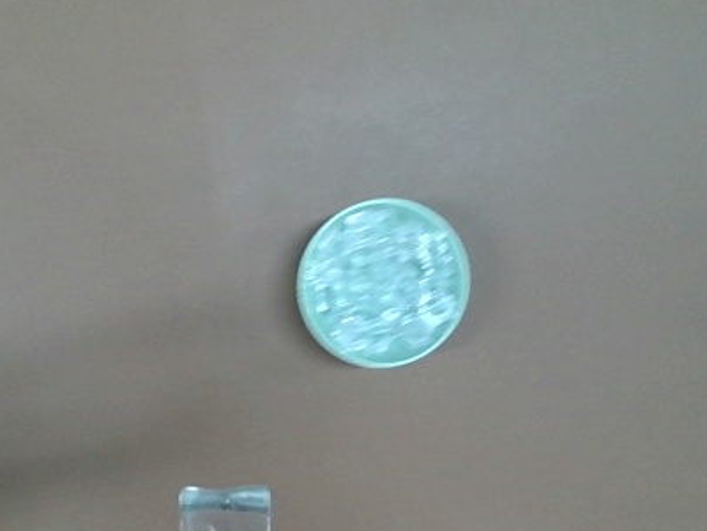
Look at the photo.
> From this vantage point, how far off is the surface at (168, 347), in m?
0.590m
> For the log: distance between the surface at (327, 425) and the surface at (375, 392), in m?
0.053m
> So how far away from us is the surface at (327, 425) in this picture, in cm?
61.0cm
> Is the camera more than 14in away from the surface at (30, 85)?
yes
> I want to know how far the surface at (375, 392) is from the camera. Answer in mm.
612mm
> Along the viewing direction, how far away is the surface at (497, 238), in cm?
61.4cm
